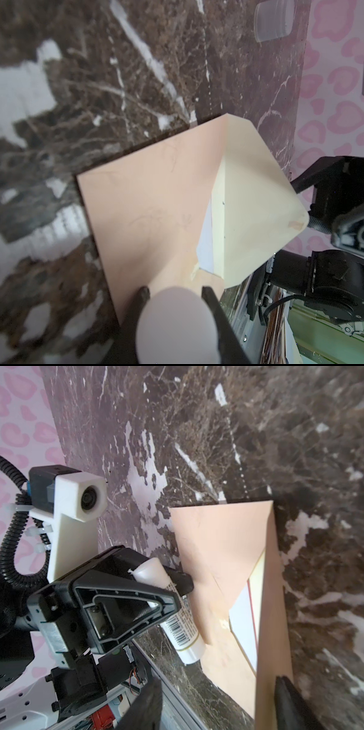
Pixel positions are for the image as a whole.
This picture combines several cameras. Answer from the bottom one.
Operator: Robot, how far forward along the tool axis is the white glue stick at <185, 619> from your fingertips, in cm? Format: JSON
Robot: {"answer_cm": 8.2}
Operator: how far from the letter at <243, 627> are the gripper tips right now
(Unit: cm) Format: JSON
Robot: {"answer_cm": 6.9}
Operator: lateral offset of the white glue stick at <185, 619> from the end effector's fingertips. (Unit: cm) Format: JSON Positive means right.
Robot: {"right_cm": -2.4}
